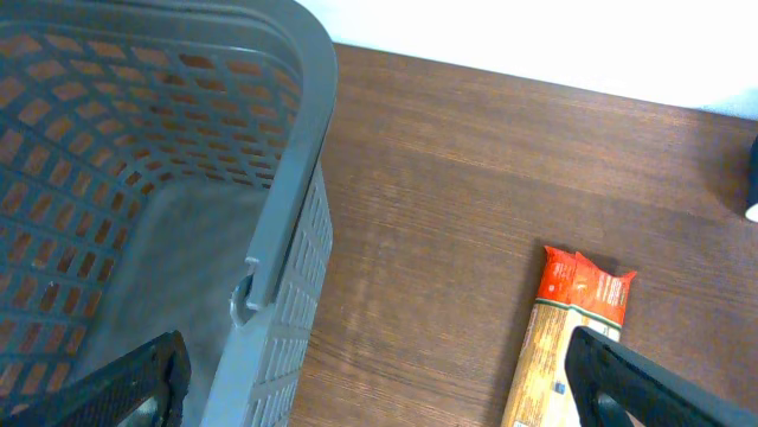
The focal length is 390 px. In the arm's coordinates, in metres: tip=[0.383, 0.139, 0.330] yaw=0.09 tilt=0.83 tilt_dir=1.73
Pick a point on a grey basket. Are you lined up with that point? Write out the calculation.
Grey basket: pixel (167, 95)
Going straight down, the gripper lands at: (402, 362)
Gap right in the image ≈ -0.189 m
Gap up in the image ≈ 0.201 m
Image right, in the arm's axes = (cos(yaw), sin(yaw)) = (cos(0.09), sin(0.09)) = (0.996, 0.090)
Image up, in the arm's axes = (-sin(yaw), cos(yaw)) = (-0.090, 0.996)
Move = gap right · image right + gap up · image up = -0.189 · (0.996, 0.090) + 0.201 · (-0.090, 0.996) = (-0.206, 0.183) m
Target = tip + move = (0.383, 0.139) + (-0.206, 0.183) = (0.177, 0.322) m
Distance to move = √((-0.206)² + 0.183²) = 0.276 m
Lined up (within 0.02 m)? 0.276 ≥ 0.02, so no
